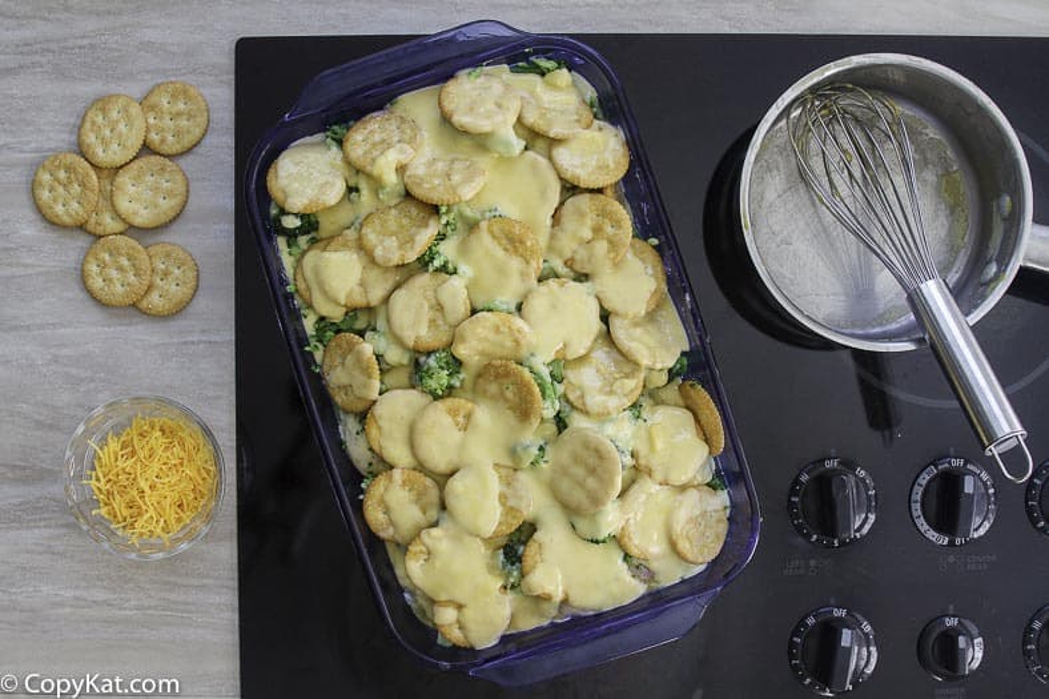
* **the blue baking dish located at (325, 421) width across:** 0.233 metres
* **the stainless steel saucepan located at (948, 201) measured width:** 0.180 metres
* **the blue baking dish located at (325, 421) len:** 0.378 metres
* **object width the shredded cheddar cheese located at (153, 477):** 0.082 metres
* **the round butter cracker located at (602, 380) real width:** 0.047 metres
